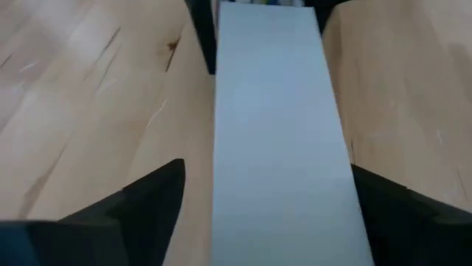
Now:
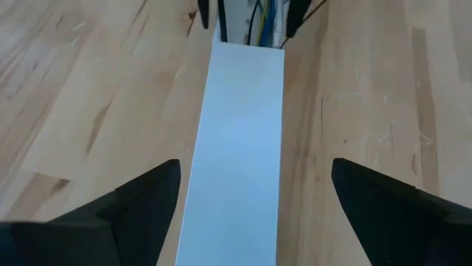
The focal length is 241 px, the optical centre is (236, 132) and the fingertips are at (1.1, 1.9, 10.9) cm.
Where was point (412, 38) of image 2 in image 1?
[452, 56]
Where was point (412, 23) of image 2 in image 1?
[446, 39]
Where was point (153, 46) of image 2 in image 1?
[122, 84]
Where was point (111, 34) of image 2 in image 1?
[69, 73]
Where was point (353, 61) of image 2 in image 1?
[383, 91]
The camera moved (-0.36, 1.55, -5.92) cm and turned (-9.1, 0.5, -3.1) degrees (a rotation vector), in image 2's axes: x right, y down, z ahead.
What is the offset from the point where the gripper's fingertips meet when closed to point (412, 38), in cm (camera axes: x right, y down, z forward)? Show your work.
In image 1: (452, 56)
Lens distortion: small
With the camera's turn undone = (452, 56) rotated by (9.1, -0.5, 3.1) degrees = (466, 25)
Disparity in x = 466 - 412 = 54 px
Pixels from centre = 466 - 236 = 230 px
Depth = (focal length * move right - pixels from centre * move ahead) / disparity = (241 * (-0.36) - 230 * (-5.92)) / 54 = (-86.76 - (-1361.6)) / 54 = 1274.84 / 54 = 23.6 cm
Right of the camera: about 17.6 cm
Down from the camera: about -9.3 cm
Offset = (right, down, depth) - fingertips = (17.6, -9.3, 23.6) - (1.1, 1.9, 10.9) = (16.5, -11.2, 12.7) cm
If I closed now, would that point be between the fingertips? no
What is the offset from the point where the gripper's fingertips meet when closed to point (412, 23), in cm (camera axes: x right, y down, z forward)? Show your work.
In image 1: (446, 39)
Lens distortion: small
With the camera's turn undone = (446, 39) rotated by (9.1, -0.5, 3.1) degrees = (464, 5)
Disparity in x = 464 - 412 = 52 px
Pixels from centre = 464 - 236 = 228 px
Depth = (focal length * move right - pixels from centre * move ahead) / disparity = (241 * (-0.36) - 228 * (-5.92)) / 52 = (-86.76 - (-1349.76)) / 52 = 1263 / 52 = 24.3 cm
Right of the camera: about 18.1 cm
Down from the camera: about -11.2 cm
Offset = (right, down, depth) - fingertips = (18.1, -11.2, 24.3) - (1.1, 1.9, 10.9) = (17.0, -13.1, 13.4) cm
If I closed now, would that point be between the fingertips? no
